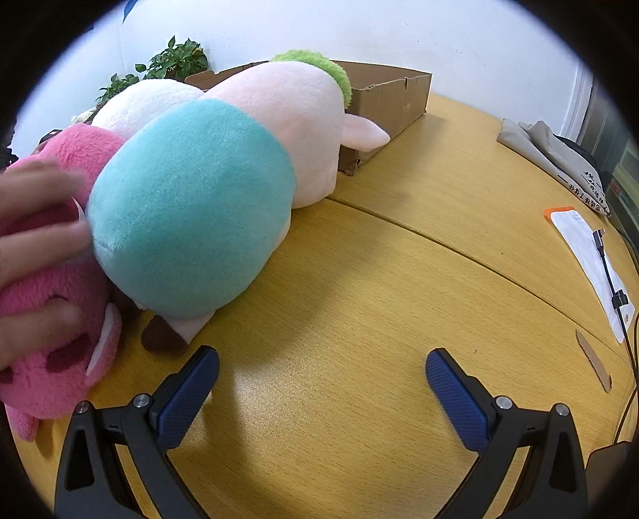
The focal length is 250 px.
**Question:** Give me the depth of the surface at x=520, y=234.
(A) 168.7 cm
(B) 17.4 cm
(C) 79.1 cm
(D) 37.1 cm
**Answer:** B

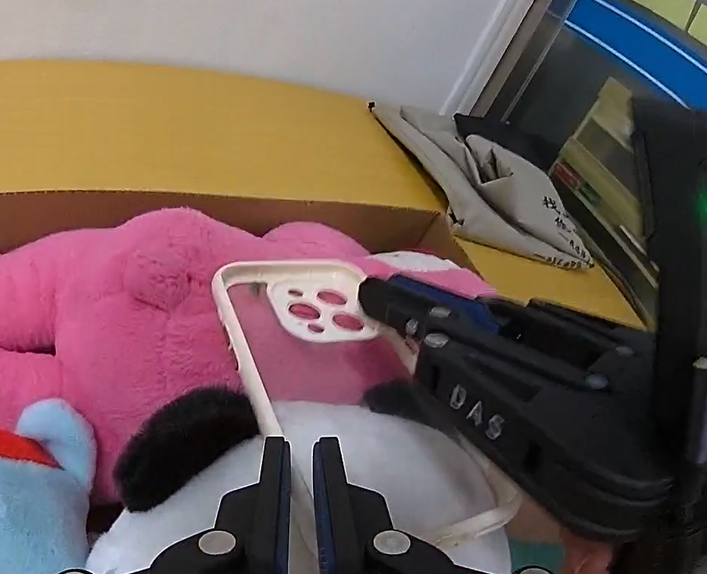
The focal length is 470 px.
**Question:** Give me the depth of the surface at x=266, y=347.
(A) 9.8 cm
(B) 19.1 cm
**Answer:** B

